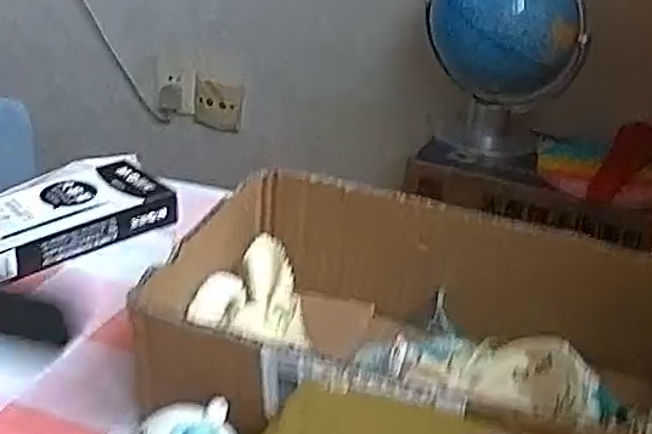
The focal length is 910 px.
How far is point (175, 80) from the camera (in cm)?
145.2
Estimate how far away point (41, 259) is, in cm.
48.4
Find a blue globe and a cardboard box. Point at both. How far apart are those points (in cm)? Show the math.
Blue globe: at (505, 12), depth: about 104.6 cm
Cardboard box: at (369, 254), depth: about 44.2 cm
Gap in the image plane: about 39.4 cm
Depth gap = 104.6 - 44.2 = 60.4 cm
Distance = sqrt(gap in the image plane^2 + depth gap^2) = sqrt(39.4^2 + 60.4^2) = 72.1 cm
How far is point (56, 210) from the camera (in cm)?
50.3
